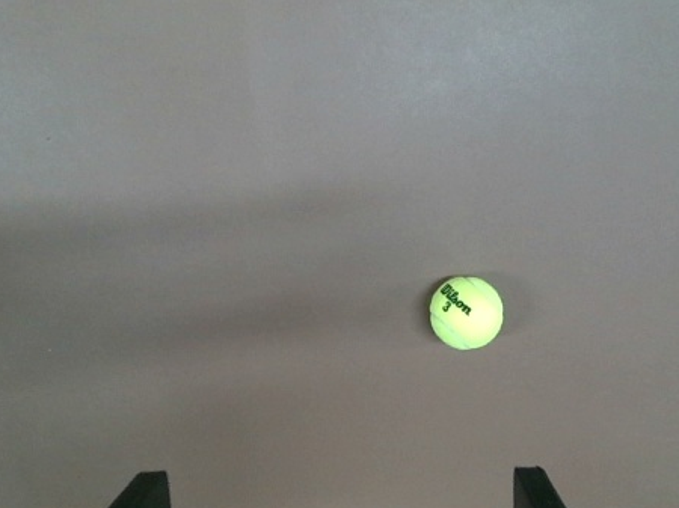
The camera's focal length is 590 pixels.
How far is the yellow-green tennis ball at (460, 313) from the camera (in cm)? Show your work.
Physical size: about 6.4 cm
Endpoints: (430, 313), (501, 313)
Size in the image = 501 - 430 = 71 px
Distance from the camera = focal length * physical size / size in the image = 590 * 6.4 / 71 = 53.2 cm
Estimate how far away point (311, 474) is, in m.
0.632
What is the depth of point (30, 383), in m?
0.599
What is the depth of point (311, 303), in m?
0.582
